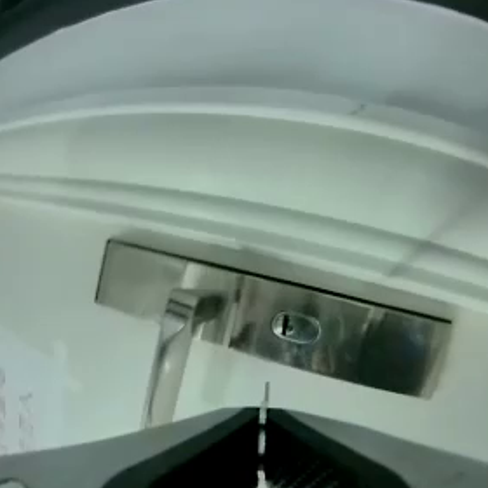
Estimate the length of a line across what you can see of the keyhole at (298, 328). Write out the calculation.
Physical size ≈ 3.7 cm
Edge pixels: (272, 320), (320, 336)
Size in the image = √((320 - 272)² + (336 - 320)²) = 51 px
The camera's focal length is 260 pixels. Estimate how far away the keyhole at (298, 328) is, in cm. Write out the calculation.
Depth = focal length × physical size / size in the image = 260 × 3.7 / 51 = 18.9 cm
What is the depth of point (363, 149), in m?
0.15
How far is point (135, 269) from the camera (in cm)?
22.1
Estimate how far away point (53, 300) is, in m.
0.25
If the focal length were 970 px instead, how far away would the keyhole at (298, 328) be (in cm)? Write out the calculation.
Depth = focal length × physical size / size in the image = 970 × 3.7 / 51 = 70.4 cm
